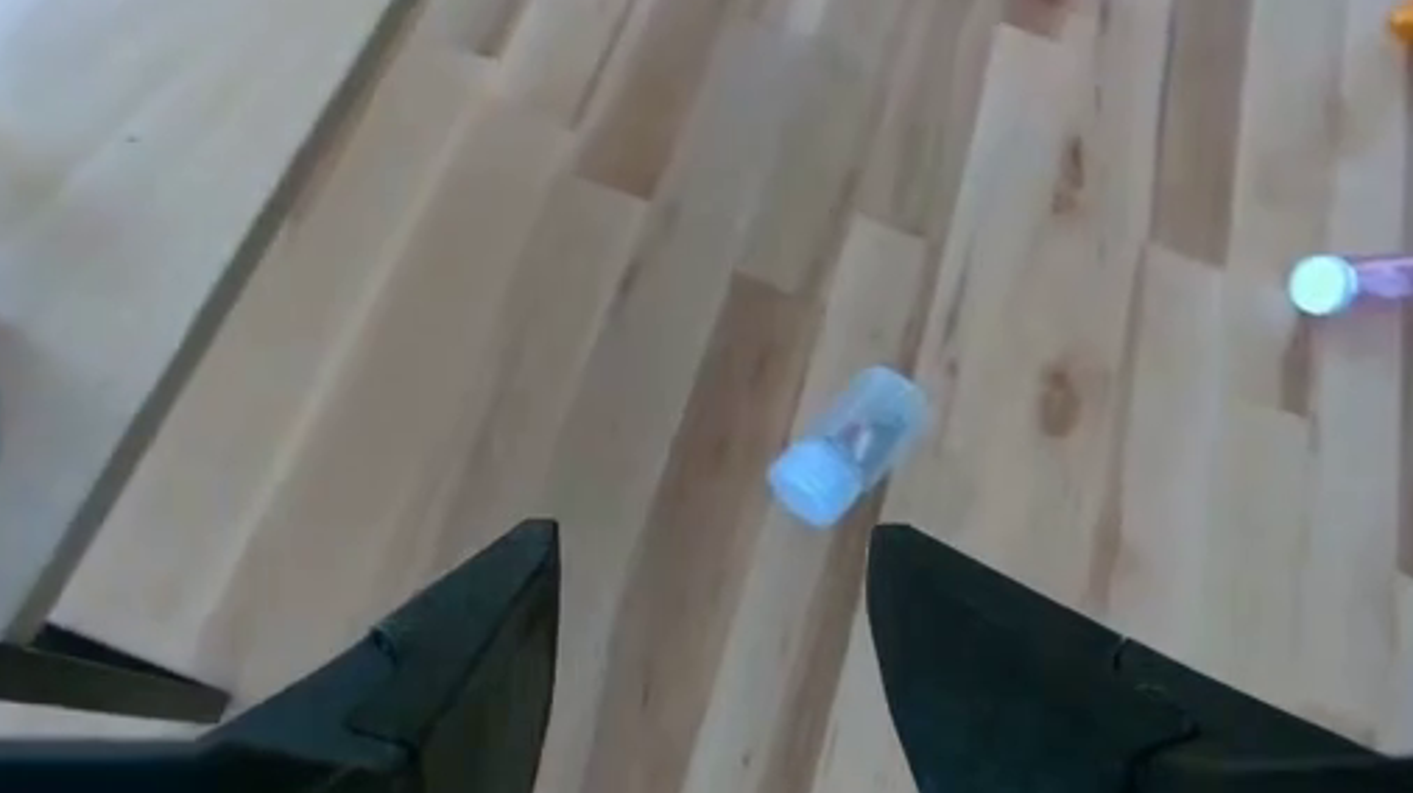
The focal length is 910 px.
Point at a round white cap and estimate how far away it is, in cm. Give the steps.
Location: (814, 476)
Endpoints: (785, 451), (844, 510)
Apparent size = √((844 − 785)² + (510 − 451)²) = 83 px
True size ≈ 3.1 cm
Depth = focal length × true size ÷ apparent size = 910 × 3.1 ÷ 83 = 34.0 cm
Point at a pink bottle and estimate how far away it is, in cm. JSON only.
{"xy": [1333, 280], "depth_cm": 40.6}
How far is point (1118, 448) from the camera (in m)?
0.387
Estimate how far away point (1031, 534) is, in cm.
36.9
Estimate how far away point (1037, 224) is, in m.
0.424
